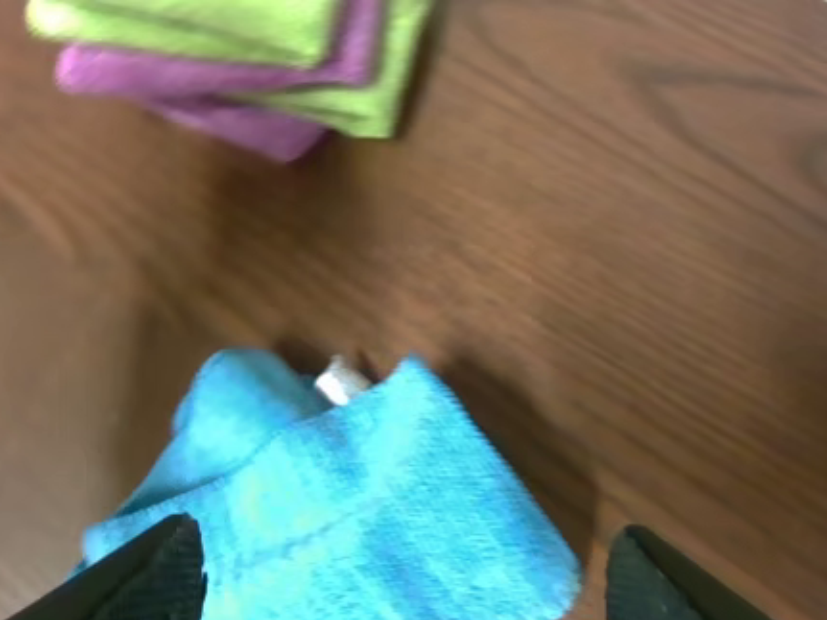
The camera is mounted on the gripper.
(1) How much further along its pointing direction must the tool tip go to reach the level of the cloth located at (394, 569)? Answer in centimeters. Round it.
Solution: The cloth located at (394, 569): 9 centimeters.
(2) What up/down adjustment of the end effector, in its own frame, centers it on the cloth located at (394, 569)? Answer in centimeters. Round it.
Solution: Move the gripper 9 centimeters down.
